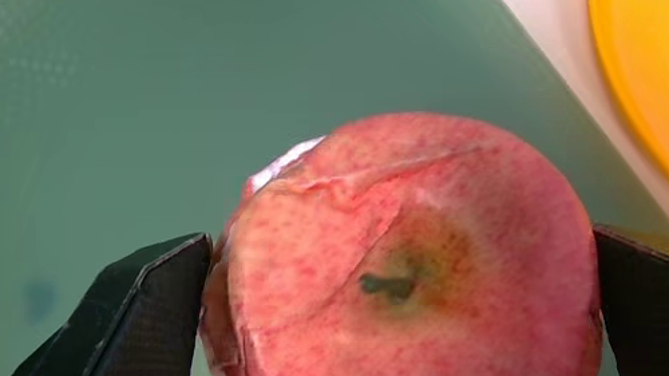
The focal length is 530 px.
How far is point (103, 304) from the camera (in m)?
0.068
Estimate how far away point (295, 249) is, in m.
0.083
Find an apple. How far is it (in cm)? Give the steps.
Pixel: (406, 312)
Endpoints: (204, 316), (598, 316)
Apparent size = 598 - 204 = 394 px
True size ~ 6.2 cm
Distance from the camera = focal length * true size / apparent size = 530 * 6.2 / 394 = 8.3 cm
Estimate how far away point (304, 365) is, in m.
0.075
